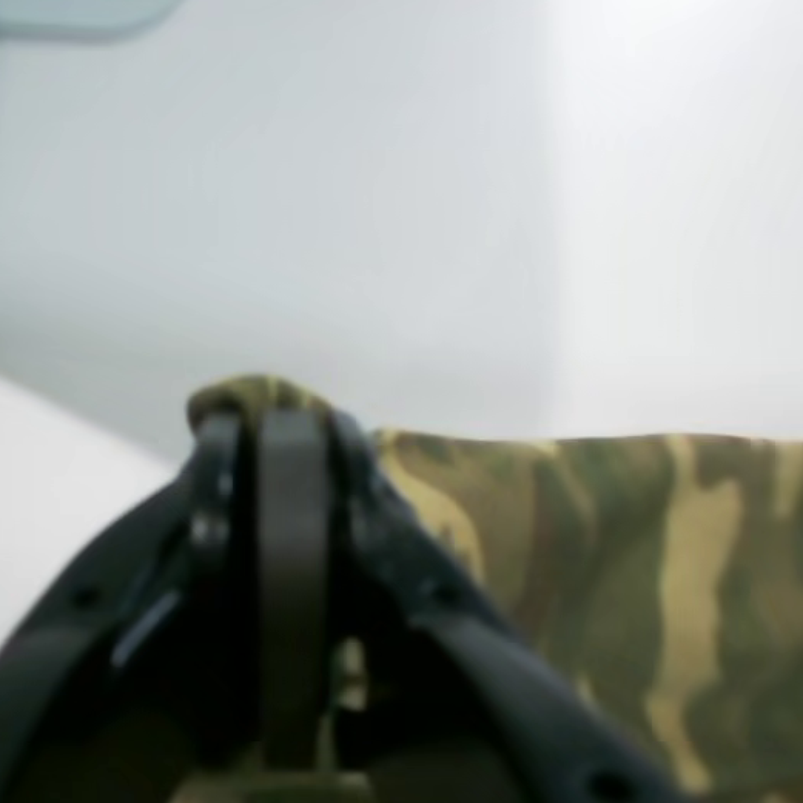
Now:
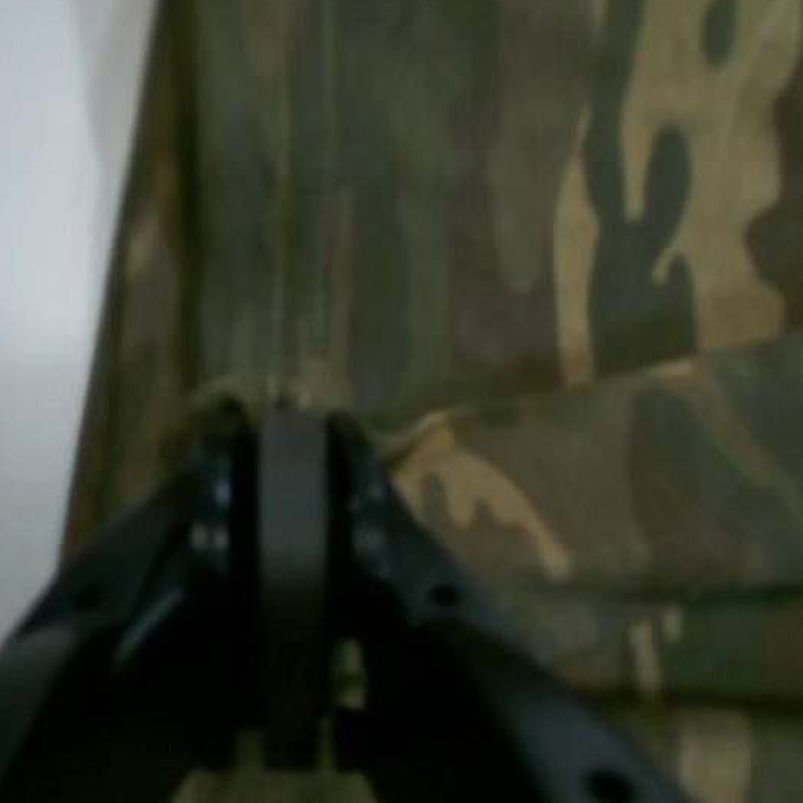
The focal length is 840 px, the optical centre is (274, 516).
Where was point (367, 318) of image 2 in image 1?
out of view
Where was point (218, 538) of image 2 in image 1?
on the gripper
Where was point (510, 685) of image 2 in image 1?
on the gripper
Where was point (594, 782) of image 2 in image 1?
on the gripper
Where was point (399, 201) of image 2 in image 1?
out of view
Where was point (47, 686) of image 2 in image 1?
on the gripper
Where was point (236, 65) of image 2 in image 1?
out of view
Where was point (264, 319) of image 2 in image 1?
out of view
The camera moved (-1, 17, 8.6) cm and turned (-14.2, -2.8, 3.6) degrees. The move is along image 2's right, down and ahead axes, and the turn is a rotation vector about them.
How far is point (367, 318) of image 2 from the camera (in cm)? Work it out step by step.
Same point in image 1: out of view, so can't triangulate
Depth by eye: about 12.7 cm
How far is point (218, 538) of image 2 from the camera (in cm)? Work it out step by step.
Same point in image 1: it moves with the camera, so can't triangulate
Depth by eye: about 9.8 cm
